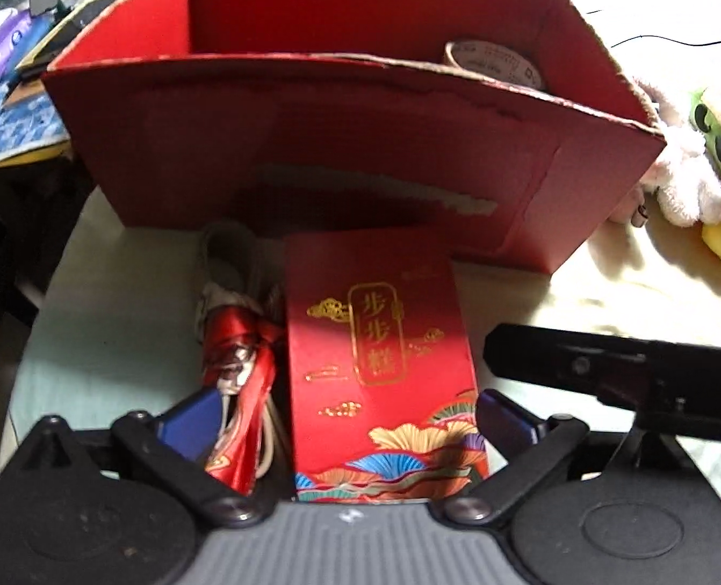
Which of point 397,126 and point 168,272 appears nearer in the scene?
point 397,126

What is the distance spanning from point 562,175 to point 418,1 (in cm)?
19.1

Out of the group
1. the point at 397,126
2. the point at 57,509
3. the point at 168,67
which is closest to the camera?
the point at 57,509

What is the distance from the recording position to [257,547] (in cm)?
5.0

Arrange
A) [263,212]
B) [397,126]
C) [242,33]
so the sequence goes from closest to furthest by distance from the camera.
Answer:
[397,126]
[263,212]
[242,33]

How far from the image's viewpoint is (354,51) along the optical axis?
28.6 centimetres

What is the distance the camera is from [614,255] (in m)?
0.257

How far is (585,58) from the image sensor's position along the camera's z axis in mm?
183

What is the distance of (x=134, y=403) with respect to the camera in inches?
7.12

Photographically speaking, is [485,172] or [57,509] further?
[485,172]

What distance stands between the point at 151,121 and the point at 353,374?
137 mm

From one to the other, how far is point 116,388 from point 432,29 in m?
0.334

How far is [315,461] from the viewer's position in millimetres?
138

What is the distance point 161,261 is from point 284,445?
13.5 centimetres

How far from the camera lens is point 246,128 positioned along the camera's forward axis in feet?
0.498

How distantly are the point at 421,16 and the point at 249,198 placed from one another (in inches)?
8.14

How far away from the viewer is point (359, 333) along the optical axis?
0.156 metres

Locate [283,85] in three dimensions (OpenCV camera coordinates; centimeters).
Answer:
(-2.8, -7.7, 13.2)

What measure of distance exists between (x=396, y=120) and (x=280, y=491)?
0.549 feet

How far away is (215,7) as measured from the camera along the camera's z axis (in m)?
0.241

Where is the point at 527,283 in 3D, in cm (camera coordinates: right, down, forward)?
(10.6, -0.6, 23.7)

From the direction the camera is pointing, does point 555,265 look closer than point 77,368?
No

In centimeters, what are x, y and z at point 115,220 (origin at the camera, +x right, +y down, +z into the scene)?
(-16.6, -4.9, 23.1)
